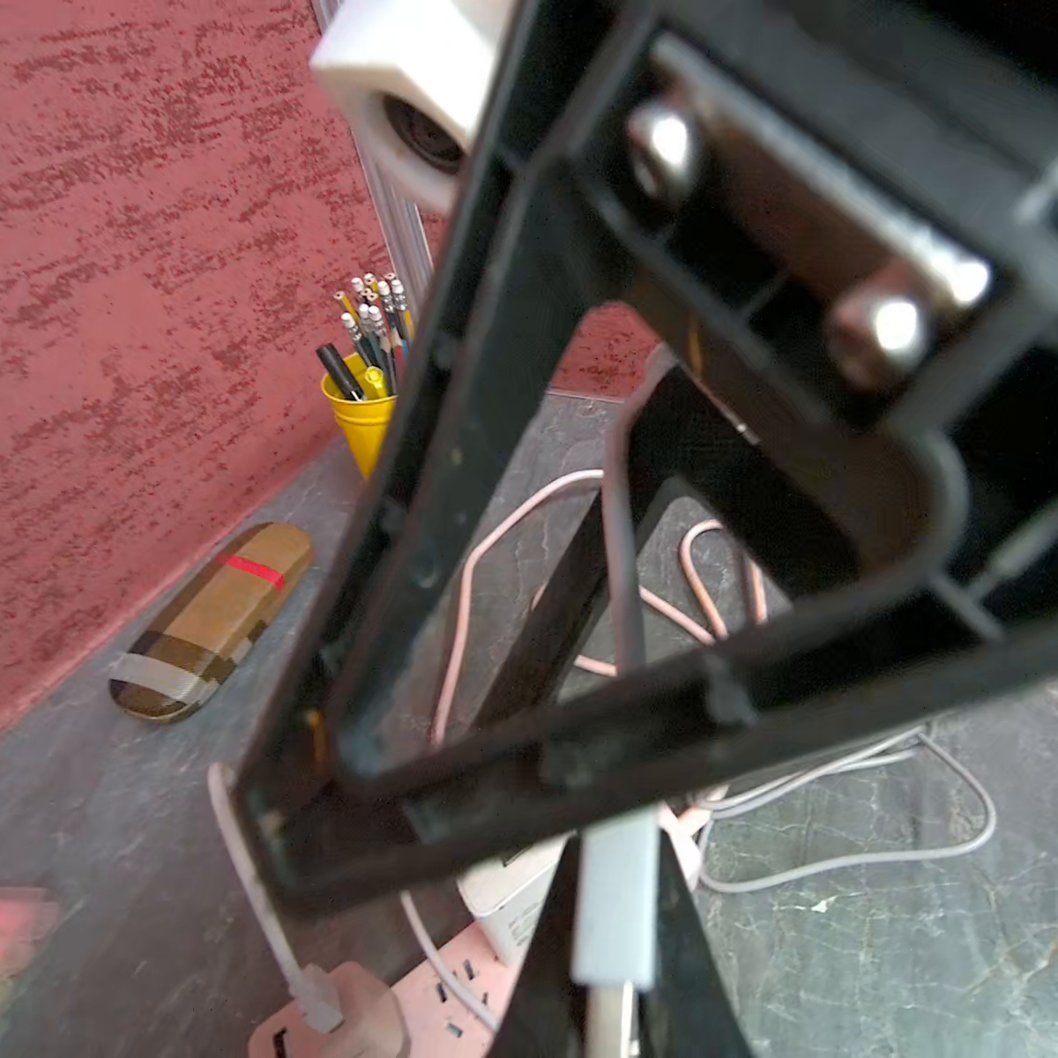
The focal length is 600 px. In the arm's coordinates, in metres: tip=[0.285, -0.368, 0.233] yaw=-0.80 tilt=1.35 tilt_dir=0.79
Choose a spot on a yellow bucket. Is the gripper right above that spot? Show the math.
Yellow bucket: at (360, 416)
Where the gripper would land: below the picture
Error right in the picture ≈ -0.205 m
Error up in the picture ≈ 0.355 m
Picture right, in the arm's axes = (cos(yaw), sin(yaw)) = (cos(-0.80), sin(-0.80)) = (0.697, -0.717)
Picture up, in the arm's axes = (-sin(yaw), cos(yaw)) = (0.717, 0.697)
Move = error right · picture right + error up · picture up = -0.205 · (0.697, -0.717) + 0.355 · (0.717, 0.697) = (0.112, 0.394) m
Goal = tip + move = (0.285, -0.368) + (0.112, 0.394) = (0.397, 0.026) m
Distance to move = √(0.112² + 0.394²) = 0.410 m
Lined up (within 0.02 m)? 0.410 ≥ 0.02, so no
